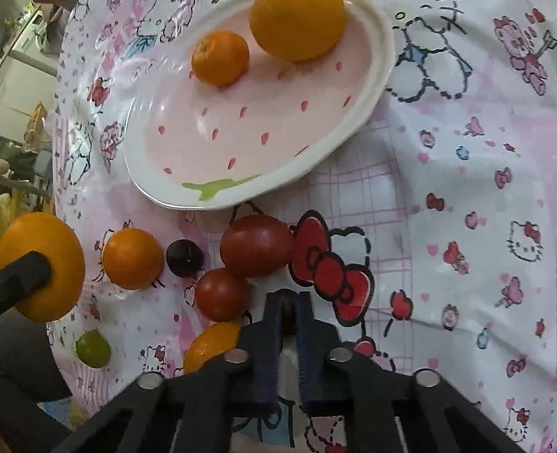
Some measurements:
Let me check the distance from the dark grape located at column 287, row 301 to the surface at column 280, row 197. I get 6.1cm.
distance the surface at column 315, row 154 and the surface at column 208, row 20 roughly 18.5cm
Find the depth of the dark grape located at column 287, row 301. 11.3cm or so.
